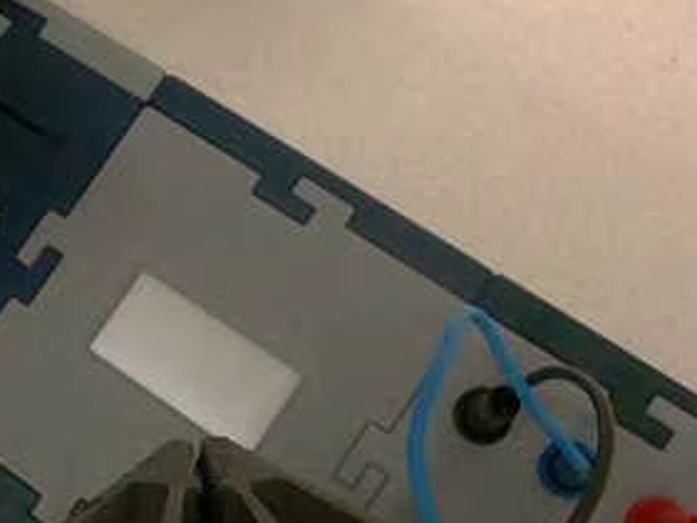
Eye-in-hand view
What's the camera depth reading for the spot at (326, 30)?
[A] 5.2 inches
[B] 14.5 inches
[C] 24.4 inches
[D] 8.7 inches
B
If I'm looking through this camera, how far away is the box near (179, 234)?
[A] 10.5 inches
[B] 6.1 inches
[C] 3.6 inches
[D] 2.1 inches
A
Does the gap between the lens and the spot at (358, 256) exceed 20 inches?
[A] Yes
[B] No
B
Does the spot at (55, 87) fall at a range of less than 7.3 inches from the camera?
[A] Yes
[B] No
B
